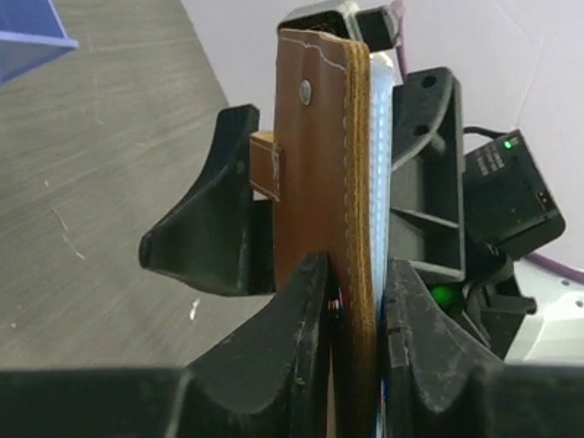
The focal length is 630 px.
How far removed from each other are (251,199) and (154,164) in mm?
258

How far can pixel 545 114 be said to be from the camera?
0.73 meters

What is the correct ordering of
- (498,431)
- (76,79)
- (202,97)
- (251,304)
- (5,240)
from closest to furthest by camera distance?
(498,431), (5,240), (76,79), (251,304), (202,97)

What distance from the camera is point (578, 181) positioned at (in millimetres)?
739

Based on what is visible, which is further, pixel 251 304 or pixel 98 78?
pixel 251 304

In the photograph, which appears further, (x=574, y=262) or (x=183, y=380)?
(x=574, y=262)

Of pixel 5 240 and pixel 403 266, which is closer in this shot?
pixel 403 266

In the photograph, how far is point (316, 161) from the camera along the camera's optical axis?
0.13 metres

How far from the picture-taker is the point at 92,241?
448 mm

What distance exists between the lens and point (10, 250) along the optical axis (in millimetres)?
378

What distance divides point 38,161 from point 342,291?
35.5 centimetres

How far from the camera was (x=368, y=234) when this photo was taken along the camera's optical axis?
0.11m

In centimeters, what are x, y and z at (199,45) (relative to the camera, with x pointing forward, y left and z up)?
(75.5, 10.8, 20.5)

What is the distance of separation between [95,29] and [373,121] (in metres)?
0.49

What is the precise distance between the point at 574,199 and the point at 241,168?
1.866 feet

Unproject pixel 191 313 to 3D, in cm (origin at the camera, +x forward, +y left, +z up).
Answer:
(52.8, 7.9, -7.6)

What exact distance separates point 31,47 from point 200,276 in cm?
16.0

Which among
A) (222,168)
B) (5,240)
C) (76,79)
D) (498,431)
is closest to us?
(498,431)

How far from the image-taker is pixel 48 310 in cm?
38.9

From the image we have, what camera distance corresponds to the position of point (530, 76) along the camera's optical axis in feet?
2.35

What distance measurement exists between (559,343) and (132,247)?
31.5cm

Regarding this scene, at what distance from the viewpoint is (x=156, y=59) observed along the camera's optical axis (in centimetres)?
64.0

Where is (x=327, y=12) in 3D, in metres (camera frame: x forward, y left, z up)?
(0.327, -0.019, 0.109)
